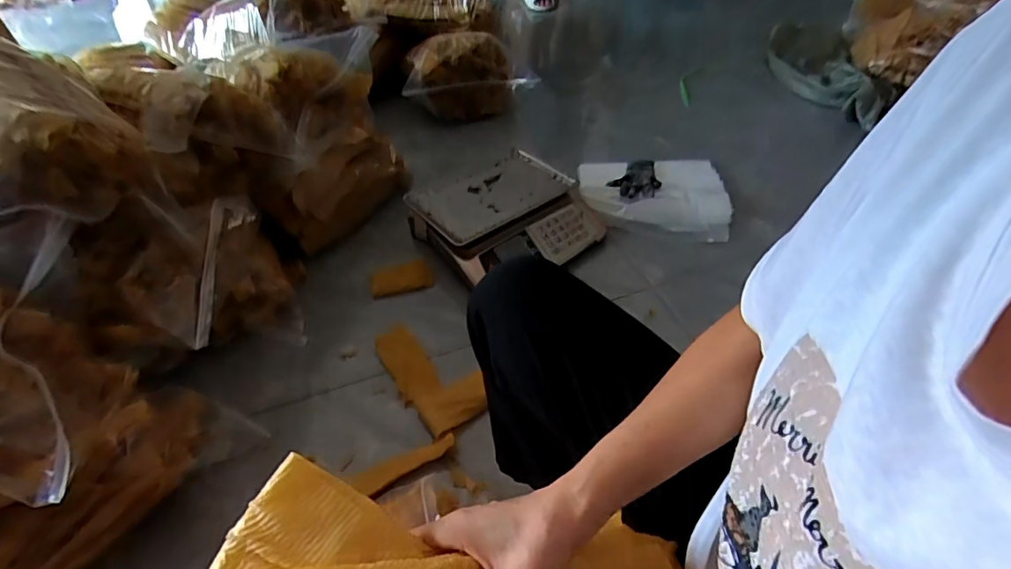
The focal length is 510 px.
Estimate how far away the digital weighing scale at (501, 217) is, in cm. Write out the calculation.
Edge pixels: (419, 240), (569, 176)
True size ~ 36.4 cm
Size in the image = sqrt((569 - 419)**2 + (240 - 176)**2) = 163 px
Depth = focal length * true size / size in the image = 510 * 36.4 / 163 = 113.9 cm
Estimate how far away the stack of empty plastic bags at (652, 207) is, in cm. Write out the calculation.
Edge pixels: (584, 201), (731, 201)
True size ~ 34.4 cm
Size in the image = 731 - 584 = 147 px
Depth = focal length * true size / size in the image = 510 * 34.4 / 147 = 119.3 cm
